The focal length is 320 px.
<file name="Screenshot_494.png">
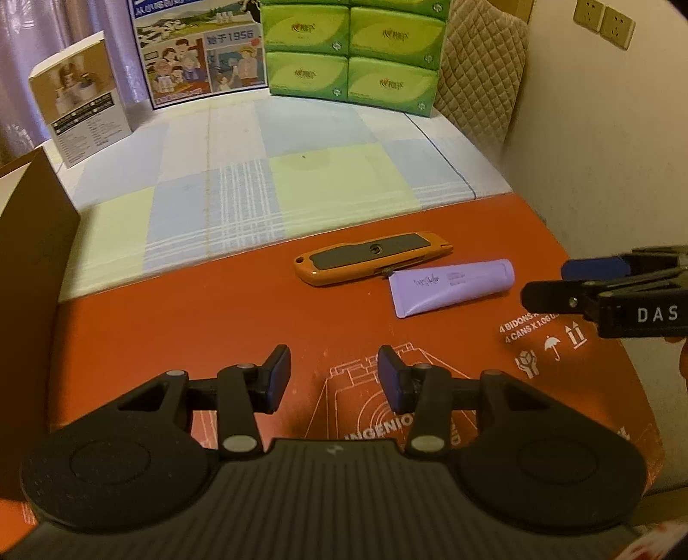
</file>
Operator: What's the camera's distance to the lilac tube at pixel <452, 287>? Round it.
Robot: 26 cm
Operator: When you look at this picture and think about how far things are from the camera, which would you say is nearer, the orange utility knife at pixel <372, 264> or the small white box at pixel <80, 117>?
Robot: the orange utility knife
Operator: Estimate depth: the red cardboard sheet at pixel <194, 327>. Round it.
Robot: 25 cm
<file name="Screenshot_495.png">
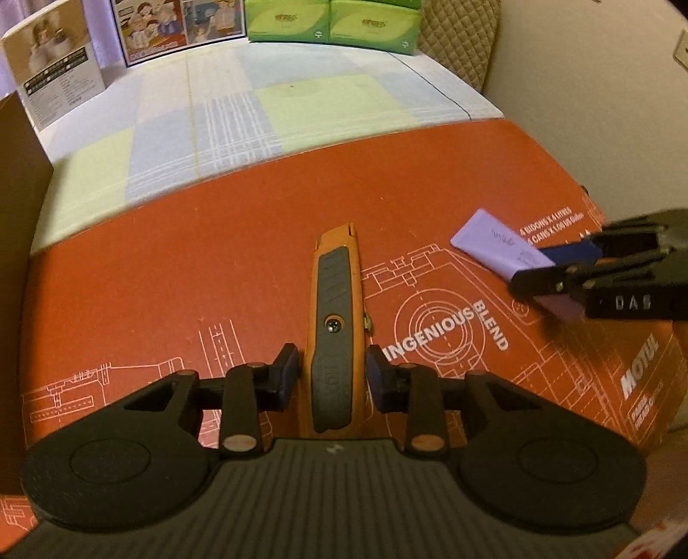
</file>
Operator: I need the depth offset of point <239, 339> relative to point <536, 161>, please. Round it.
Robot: -12 cm
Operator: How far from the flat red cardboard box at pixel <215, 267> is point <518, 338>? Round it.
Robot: 21 cm
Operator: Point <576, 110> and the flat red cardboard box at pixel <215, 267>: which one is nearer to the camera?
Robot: the flat red cardboard box at pixel <215, 267>
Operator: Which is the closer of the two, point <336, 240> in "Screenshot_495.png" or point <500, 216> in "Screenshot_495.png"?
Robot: point <336, 240> in "Screenshot_495.png"
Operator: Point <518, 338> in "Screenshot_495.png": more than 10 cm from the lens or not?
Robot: yes
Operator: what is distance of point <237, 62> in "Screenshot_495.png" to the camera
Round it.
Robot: 37 cm
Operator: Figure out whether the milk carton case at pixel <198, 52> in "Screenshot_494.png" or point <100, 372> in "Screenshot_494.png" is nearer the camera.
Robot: point <100, 372> in "Screenshot_494.png"
